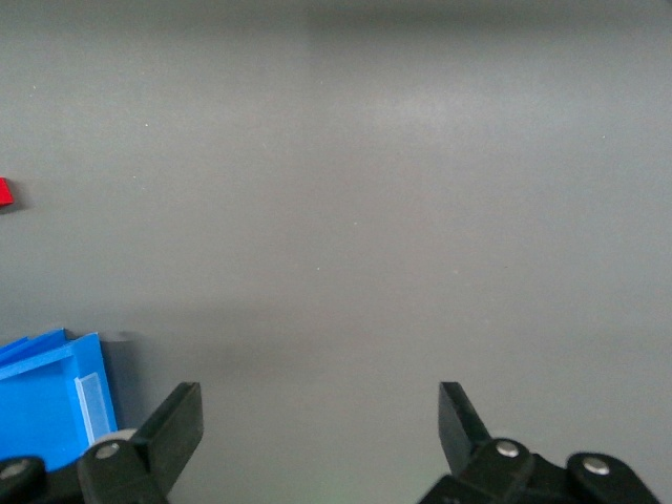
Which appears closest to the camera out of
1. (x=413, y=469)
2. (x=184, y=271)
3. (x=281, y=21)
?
(x=281, y=21)

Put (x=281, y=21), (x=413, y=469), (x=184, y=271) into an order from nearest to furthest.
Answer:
(x=281, y=21)
(x=184, y=271)
(x=413, y=469)

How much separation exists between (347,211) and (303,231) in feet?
0.211

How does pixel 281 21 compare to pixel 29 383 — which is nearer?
pixel 281 21

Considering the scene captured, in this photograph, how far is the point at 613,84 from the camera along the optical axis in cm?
52.2

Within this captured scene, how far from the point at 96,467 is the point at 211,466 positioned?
0.598 m

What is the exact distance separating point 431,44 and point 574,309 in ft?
1.355

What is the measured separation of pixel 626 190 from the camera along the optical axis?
546 millimetres

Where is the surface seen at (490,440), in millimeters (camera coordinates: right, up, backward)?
(41, -51, -110)

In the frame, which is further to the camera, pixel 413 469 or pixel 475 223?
pixel 413 469

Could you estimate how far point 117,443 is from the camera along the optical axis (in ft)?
0.356

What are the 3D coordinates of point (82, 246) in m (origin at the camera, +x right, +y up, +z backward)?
(-0.353, 0.010, -0.555)

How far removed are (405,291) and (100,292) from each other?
0.429 metres

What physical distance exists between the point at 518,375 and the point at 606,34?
47.1 centimetres

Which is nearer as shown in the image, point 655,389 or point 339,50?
point 339,50

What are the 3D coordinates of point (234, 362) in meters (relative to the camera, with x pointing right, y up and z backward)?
(-0.150, -0.158, -0.585)

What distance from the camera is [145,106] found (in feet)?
1.719

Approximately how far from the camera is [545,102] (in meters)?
0.526

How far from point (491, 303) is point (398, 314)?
5.23 inches

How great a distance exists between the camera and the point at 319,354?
22.99 inches

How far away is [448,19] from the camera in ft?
1.667

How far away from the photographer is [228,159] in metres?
0.536

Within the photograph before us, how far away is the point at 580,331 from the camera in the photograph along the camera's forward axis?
0.580 meters
